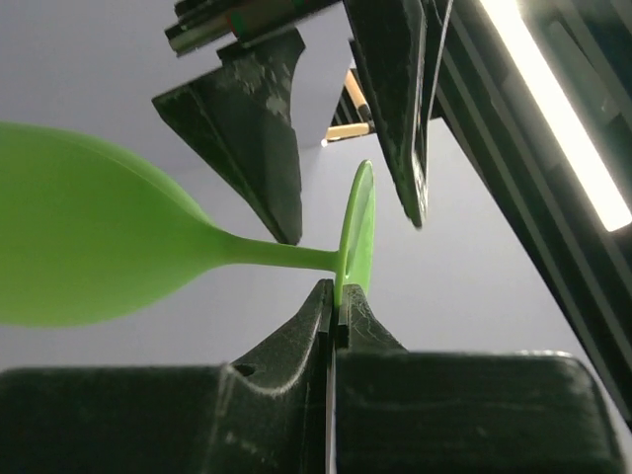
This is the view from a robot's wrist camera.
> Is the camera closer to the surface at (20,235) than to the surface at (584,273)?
yes
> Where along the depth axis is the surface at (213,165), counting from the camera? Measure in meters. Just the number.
0.17
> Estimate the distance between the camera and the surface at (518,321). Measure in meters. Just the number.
0.82
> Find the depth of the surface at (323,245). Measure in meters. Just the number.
0.80
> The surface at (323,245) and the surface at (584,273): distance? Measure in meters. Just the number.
1.89
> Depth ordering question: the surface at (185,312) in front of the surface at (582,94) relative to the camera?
yes
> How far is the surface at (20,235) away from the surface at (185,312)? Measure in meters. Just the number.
0.58
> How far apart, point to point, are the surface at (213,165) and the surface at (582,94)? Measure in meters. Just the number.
2.24
